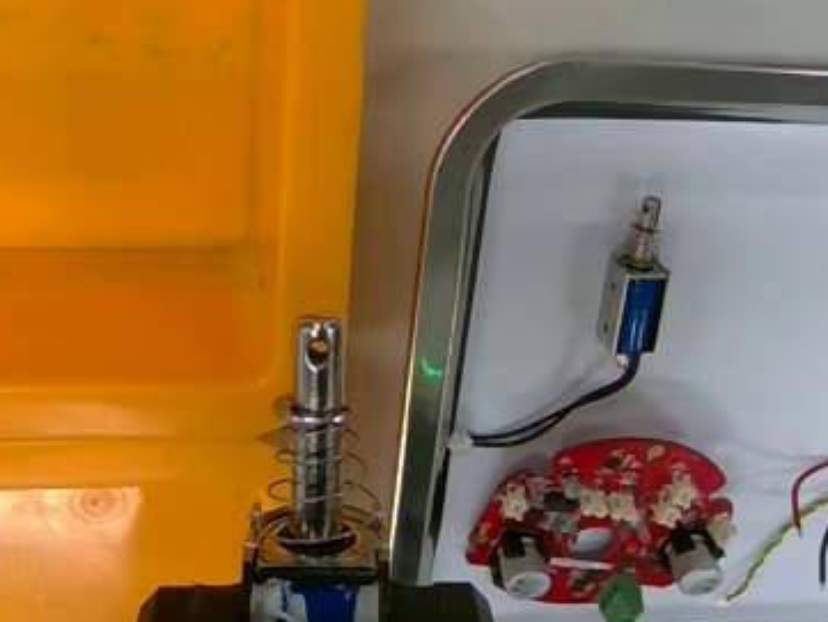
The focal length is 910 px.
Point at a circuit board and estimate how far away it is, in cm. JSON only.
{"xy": [595, 512], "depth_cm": 30.7}
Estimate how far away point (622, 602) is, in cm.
33.0
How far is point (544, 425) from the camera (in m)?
0.308
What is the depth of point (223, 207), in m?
0.269
